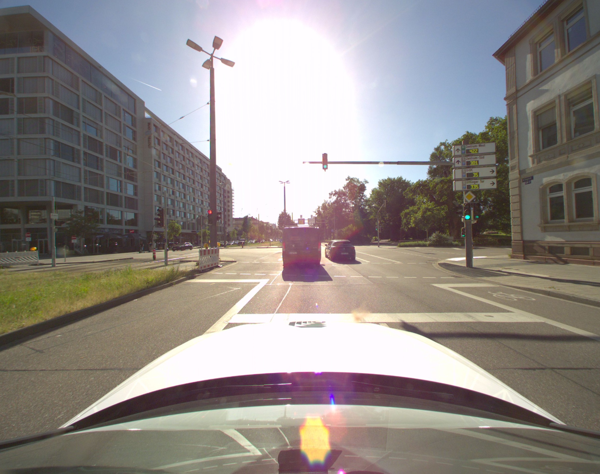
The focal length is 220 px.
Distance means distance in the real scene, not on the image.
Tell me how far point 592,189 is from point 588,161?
1206 mm

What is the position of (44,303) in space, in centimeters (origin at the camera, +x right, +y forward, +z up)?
(-573, 494, -148)

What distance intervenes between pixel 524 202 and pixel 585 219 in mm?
2742

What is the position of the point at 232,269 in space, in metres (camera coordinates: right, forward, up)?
(-3.70, 11.54, -1.70)

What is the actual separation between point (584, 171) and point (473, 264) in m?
5.70

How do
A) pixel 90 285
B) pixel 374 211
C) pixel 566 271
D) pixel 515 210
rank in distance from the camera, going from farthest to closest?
1. pixel 374 211
2. pixel 515 210
3. pixel 566 271
4. pixel 90 285

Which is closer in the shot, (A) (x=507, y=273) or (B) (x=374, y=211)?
(A) (x=507, y=273)

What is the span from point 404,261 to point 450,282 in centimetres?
628

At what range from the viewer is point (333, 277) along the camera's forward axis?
897 cm

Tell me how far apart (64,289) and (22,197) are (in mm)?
45890

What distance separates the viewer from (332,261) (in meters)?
14.7

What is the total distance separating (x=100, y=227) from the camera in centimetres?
4171

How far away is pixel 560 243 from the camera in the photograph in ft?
34.6

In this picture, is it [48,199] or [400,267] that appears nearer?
[400,267]

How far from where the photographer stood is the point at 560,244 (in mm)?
10541

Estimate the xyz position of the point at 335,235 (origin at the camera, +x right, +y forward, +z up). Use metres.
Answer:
(6.81, 48.52, 0.11)

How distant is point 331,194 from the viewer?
6569 centimetres

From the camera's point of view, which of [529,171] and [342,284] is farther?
[529,171]

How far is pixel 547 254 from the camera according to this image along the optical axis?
440 inches

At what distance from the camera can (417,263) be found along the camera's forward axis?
522 inches

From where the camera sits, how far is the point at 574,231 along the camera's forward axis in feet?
33.0

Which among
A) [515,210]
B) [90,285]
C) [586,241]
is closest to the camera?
[90,285]

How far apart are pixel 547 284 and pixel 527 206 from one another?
793cm
